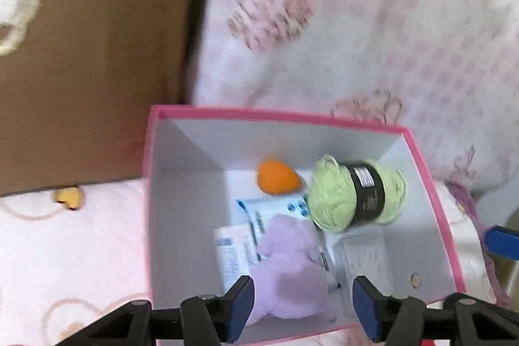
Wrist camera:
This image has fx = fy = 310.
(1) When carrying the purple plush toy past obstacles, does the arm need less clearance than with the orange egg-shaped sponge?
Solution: No.
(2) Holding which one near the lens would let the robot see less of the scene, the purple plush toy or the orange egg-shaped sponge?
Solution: The purple plush toy.
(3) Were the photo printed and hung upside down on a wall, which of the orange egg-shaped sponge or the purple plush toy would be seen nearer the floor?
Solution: The orange egg-shaped sponge.
